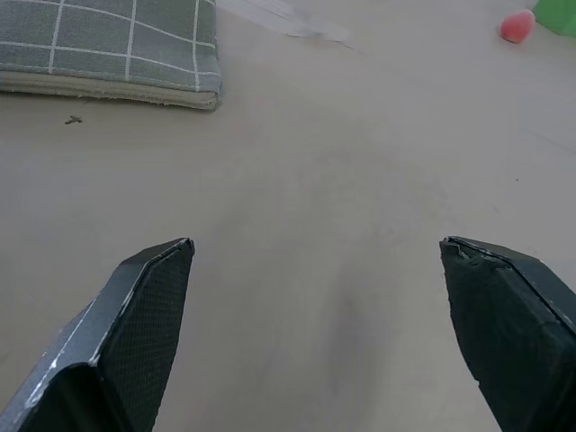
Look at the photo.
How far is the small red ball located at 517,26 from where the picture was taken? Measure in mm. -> Approximately 395 millimeters.
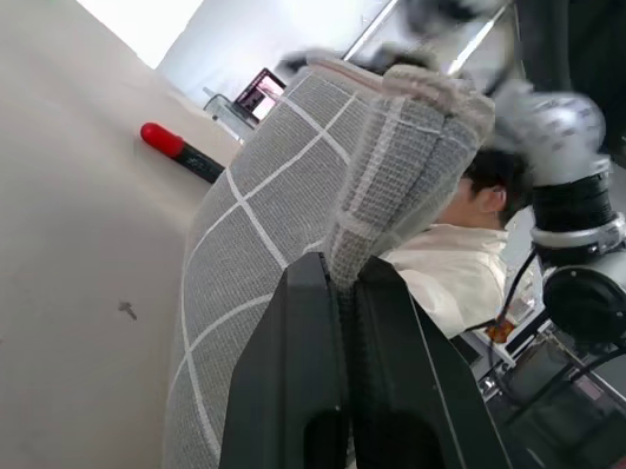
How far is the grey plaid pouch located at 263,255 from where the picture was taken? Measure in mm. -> Approximately 129 millimeters.
